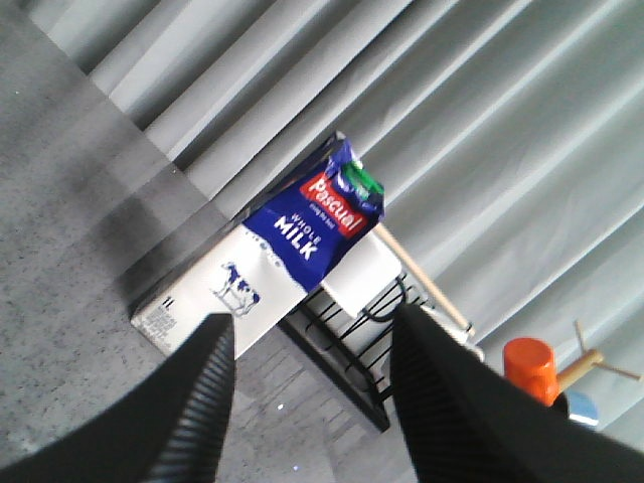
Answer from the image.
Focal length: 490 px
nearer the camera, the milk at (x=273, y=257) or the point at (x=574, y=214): milk at (x=273, y=257)
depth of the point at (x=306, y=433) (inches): 18.0
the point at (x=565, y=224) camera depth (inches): 33.5
